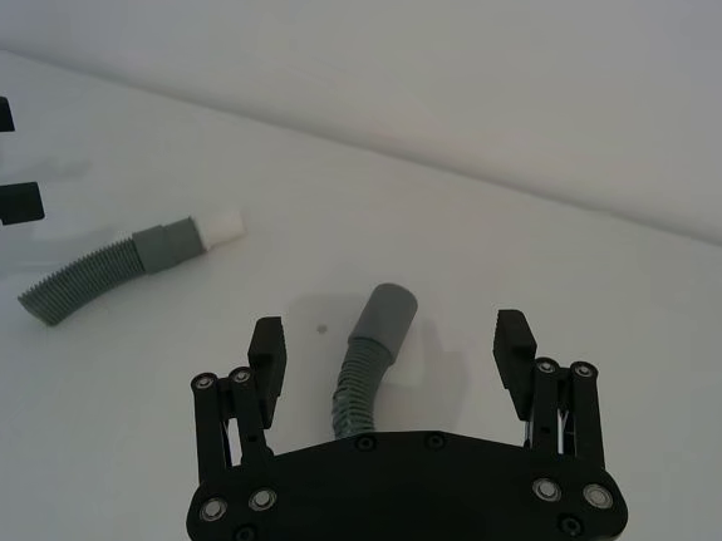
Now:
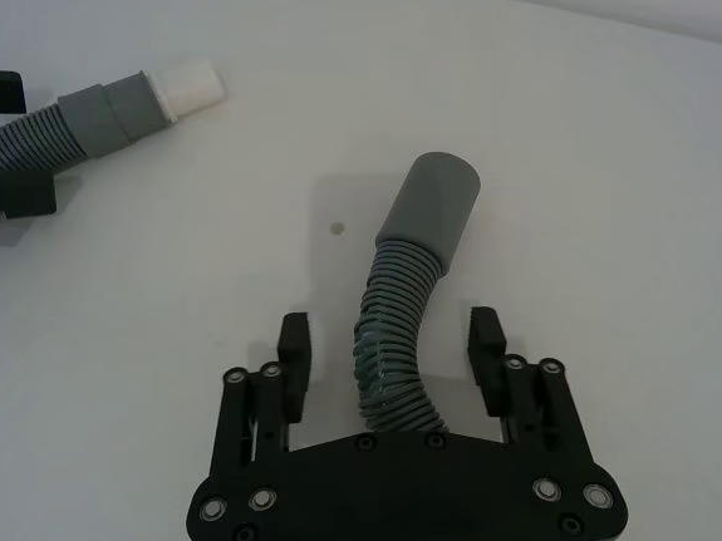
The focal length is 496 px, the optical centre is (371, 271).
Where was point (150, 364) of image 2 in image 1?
[189, 417]
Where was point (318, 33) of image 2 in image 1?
[311, 194]
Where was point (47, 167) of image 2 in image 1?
[122, 279]
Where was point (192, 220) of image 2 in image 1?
[221, 319]
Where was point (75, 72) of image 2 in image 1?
[138, 211]
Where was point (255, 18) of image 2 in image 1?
[268, 180]
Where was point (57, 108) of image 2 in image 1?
[131, 240]
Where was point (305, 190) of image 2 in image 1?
[300, 302]
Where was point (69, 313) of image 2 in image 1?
[132, 381]
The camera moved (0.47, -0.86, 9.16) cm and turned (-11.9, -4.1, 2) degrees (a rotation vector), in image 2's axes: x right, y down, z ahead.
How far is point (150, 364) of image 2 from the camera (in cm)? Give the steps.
Match in image 1: (189, 417)
Lens distortion: small
With the camera's turn undone = (189, 417) rotated by (11.9, 4.1, -2) degrees = (238, 313)
Parallax in x = 238 - 150 = 88 px
Pixels from centre = 238 - 371 = -133 px
Depth = (focal length * move right - pixels from centre * move ahead) / parallax = (496 * 0.47 - (-133) * 9.16) / 88 = (233.12 - (-1218.28)) / 88 = 1451.4 / 88 = 16.5 cm
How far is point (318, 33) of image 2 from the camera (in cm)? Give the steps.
Match in image 1: (311, 194)
Lens distortion: small
With the camera's turn undone = (311, 194) rotated by (11.9, 4.1, -2) degrees = (340, 86)
Parallax in y = 86 - 33 = 53 px
Pixels from centre = 86 - 271 = -185 px
Depth = (focal length * move down - pixels from centre * move ahead) / parallax = (496 * (-0.86) - (-185) * 9.16) / 53 = (-426.56 - (-1694.6)) / 53 = 1268.04 / 53 = 23.9 cm
